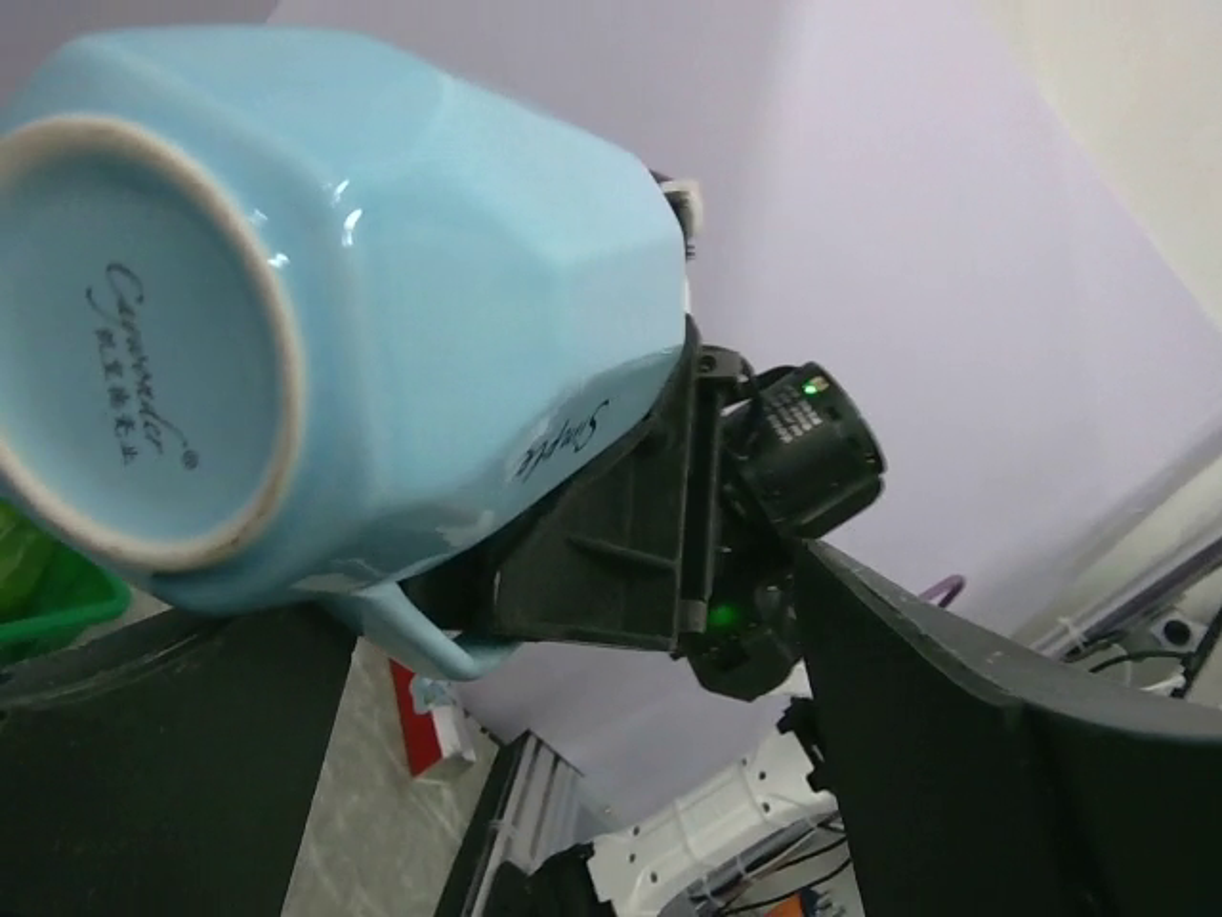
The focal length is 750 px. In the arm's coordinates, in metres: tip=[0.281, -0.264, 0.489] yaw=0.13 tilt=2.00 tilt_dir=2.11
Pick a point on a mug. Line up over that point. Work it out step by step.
Mug: pixel (333, 300)
Where the gripper would land: (520, 613)
Gap right in the image ~ -0.050 m
Gap up in the image ~ -0.067 m (measured parallel to the ground, though from here the point appears above the landing spot)
Image right, in the arm's axes = (cos(yaw), sin(yaw)) = (cos(0.13), sin(0.13)) = (0.992, 0.130)
Image up, in the arm's axes = (-sin(yaw), cos(yaw)) = (-0.130, 0.992)
Move = gap right * image right + gap up * image up = -0.050 * (0.992, 0.130) + (-0.067) * (-0.130, 0.992) = (-0.041, -0.073) m
Target = tip + move = (0.281, -0.264) + (-0.041, -0.073) = (0.240, -0.337) m
Length of the move = sqrt((-0.041)**2 + (-0.073)**2) = 0.084 m
Already lined up (within 0.02 m)? 0.084 >= 0.02, so no
